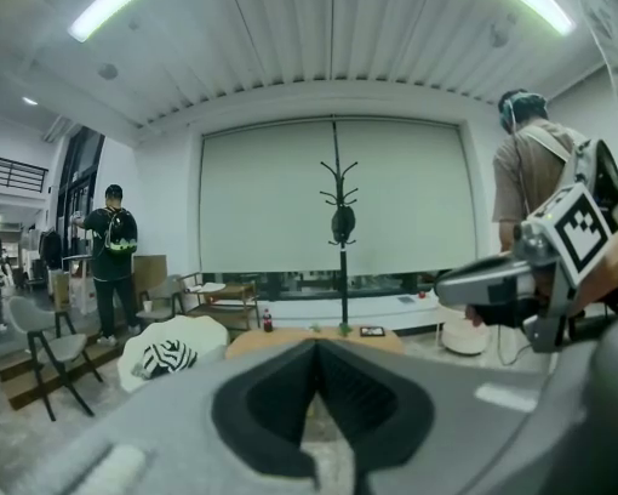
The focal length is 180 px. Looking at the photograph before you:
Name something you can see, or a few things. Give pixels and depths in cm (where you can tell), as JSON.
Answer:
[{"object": "table", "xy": [278, 341]}, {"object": "coat stand", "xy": [343, 234], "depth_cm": 140.8}]

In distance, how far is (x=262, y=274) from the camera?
2255 mm

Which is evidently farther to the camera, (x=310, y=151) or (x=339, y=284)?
(x=339, y=284)

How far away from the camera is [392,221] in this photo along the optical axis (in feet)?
6.117

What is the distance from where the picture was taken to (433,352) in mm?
1326

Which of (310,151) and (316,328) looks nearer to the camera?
(316,328)

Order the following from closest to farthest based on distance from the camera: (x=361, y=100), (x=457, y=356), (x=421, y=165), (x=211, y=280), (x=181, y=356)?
(x=181, y=356)
(x=457, y=356)
(x=361, y=100)
(x=421, y=165)
(x=211, y=280)

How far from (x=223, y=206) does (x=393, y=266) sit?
2.034 m

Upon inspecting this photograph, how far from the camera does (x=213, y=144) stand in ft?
6.465

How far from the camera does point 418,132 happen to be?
1807mm

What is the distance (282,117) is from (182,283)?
2102mm

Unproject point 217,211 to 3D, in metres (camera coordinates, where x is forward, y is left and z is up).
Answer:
(1.993, 1.078, 0.422)

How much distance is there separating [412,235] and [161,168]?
3.112 meters

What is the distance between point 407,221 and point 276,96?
1979 millimetres

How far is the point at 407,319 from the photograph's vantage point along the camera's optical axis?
5.468ft

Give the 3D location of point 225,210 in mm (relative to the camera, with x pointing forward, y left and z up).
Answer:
(1985, 964, 430)

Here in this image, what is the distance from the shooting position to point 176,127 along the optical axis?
69.55 inches

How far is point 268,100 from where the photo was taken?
5.326 ft
